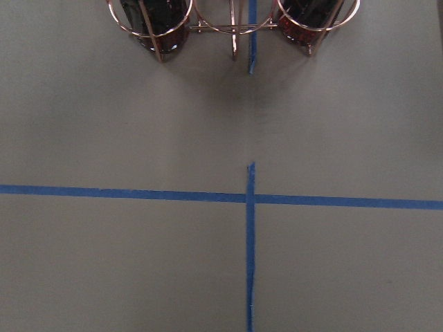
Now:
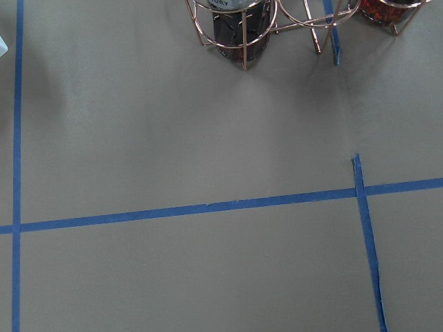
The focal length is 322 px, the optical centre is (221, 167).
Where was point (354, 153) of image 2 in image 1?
[251, 161]
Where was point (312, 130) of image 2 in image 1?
[216, 132]
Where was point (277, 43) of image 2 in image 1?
[197, 42]
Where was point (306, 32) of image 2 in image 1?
[227, 37]
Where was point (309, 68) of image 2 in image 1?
[224, 72]
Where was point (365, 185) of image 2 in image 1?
[255, 192]
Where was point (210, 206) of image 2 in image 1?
[102, 192]
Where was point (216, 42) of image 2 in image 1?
[129, 28]
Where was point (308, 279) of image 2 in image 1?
[185, 276]
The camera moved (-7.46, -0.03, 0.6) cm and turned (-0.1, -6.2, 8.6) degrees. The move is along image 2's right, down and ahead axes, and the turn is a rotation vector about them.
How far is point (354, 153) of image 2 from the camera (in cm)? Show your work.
Same point in image 1: (251, 161)
Lens distortion: small
Without the rotation = (251, 161) rotated by (0.1, 6.2, -8.6) degrees = (285, 153)
Parallax in x = 285 − 354 = -69 px
Pixels from centre = 285 − 221 = 64 px
Depth = (focal length × move right − pixels from centre × move ahead) / parallax = (322 × (-7.46) − 64 × 0.6) / (-69) = (-2402.12 − 38.4) / (-69) = -2440.52 / (-69) = 35.4 cm
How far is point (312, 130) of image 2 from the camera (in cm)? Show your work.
Same point in image 1: (216, 132)
Lens distortion: small
Without the rotation = (216, 132) rotated by (0.1, 6.2, -8.6) degrees = (246, 130)
Parallax in x = 246 − 312 = -66 px
Pixels from centre = 246 − 221 = 25 px
Depth = (focal length × move right − pixels from centre × move ahead) / parallax = (322 × (-7.46) − 25 × 0.6) / (-66) = (-2402.12 − 15) / (-66) = -2417.12 / (-66) = 36.6 cm
